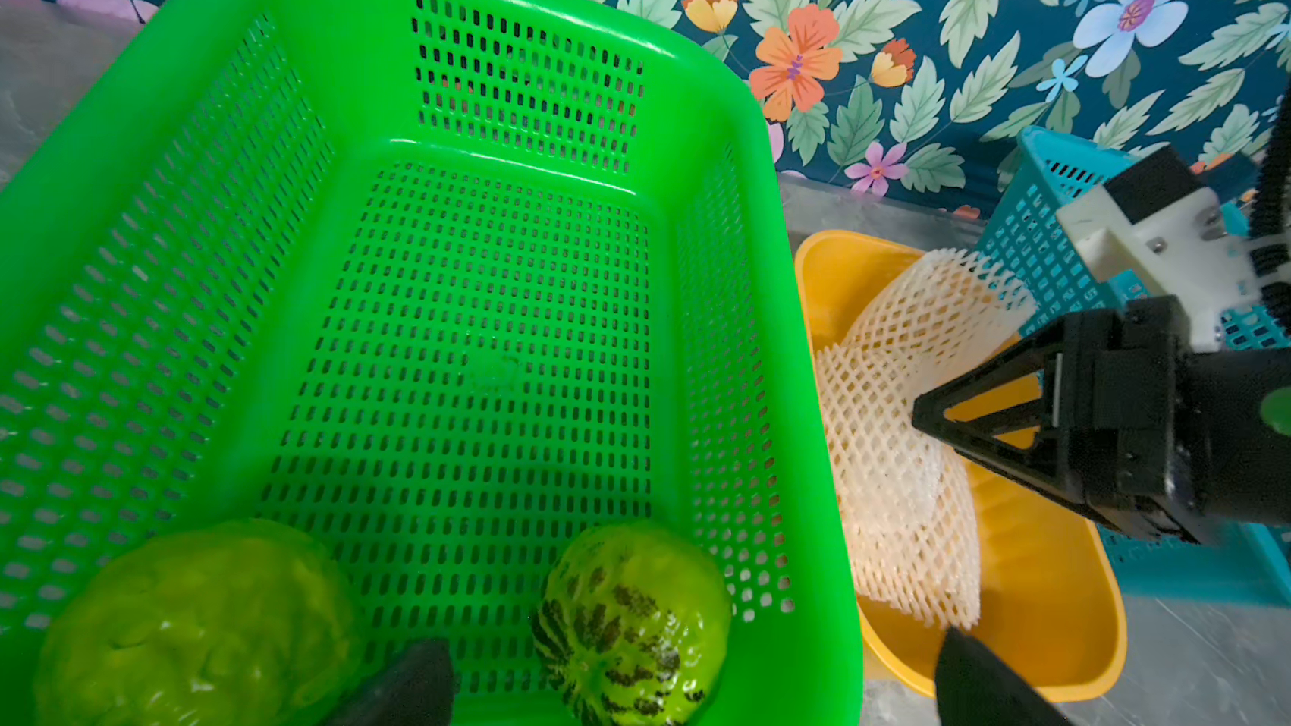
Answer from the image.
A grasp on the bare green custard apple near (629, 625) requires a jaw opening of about 2.7 in.
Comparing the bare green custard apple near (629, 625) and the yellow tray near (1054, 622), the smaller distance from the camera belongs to the bare green custard apple.
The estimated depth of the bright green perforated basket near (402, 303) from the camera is 10.7 in.
